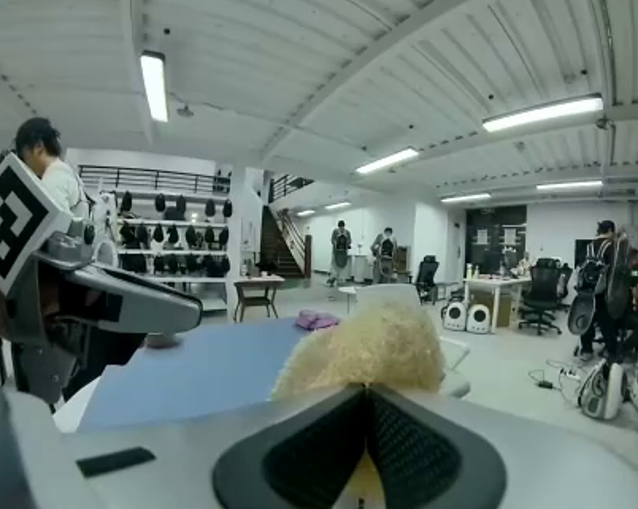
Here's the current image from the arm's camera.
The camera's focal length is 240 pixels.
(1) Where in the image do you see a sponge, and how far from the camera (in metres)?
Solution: (364, 349), 0.11 meters
